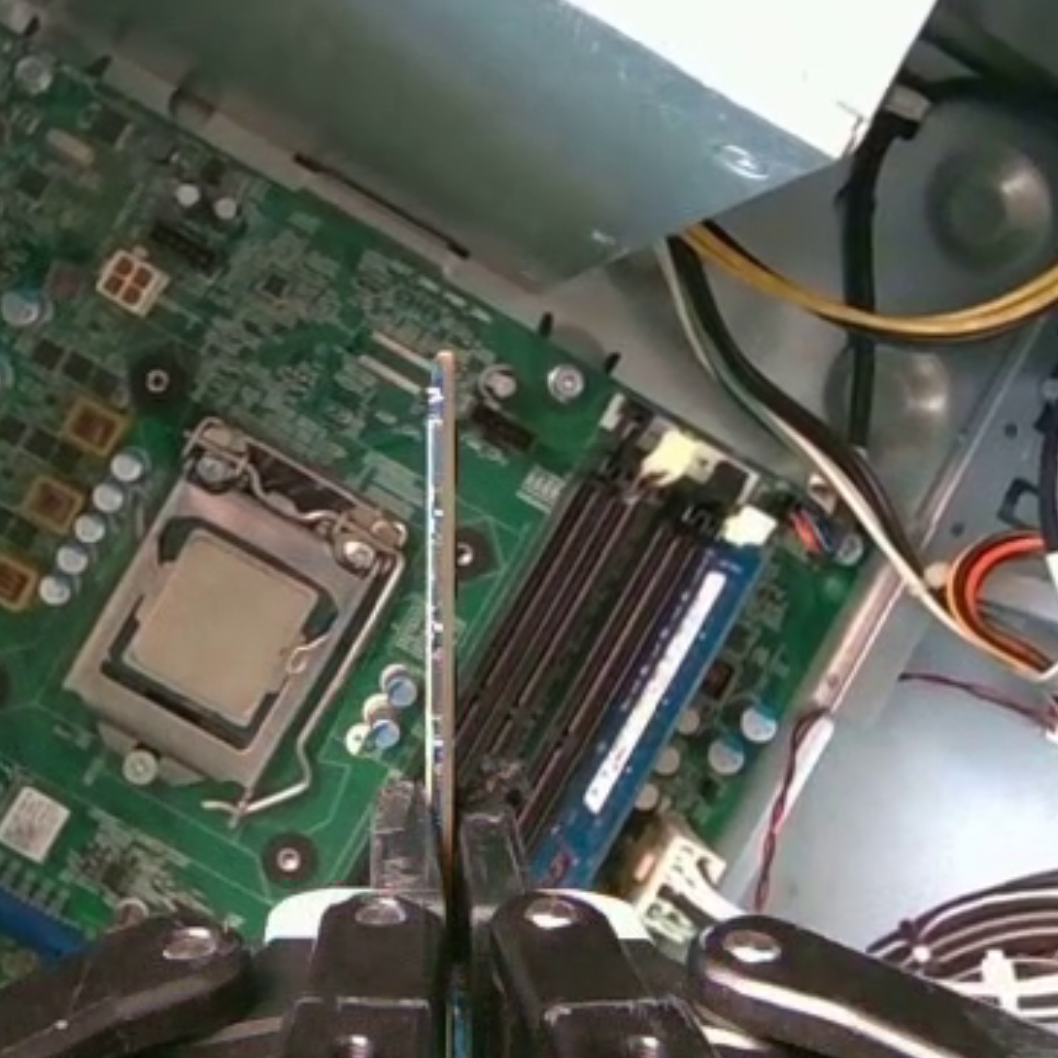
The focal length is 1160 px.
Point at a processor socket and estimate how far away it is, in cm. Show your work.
Location: (255, 587)
Opposite edges: (163, 761), (314, 475)
Span in pixels = sqrt((314 - 163)**2 + (761 - 475)**2) = 323 px
Actual span ~ 6.8 cm
Distance from the camera = focal length * actual span / span in pixels = 1160 * 6.8 / 323 = 24.4 cm
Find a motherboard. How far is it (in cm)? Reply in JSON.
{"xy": [10, 651], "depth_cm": 24.6}
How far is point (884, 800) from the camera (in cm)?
27.2
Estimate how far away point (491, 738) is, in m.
0.25
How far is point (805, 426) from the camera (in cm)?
25.4
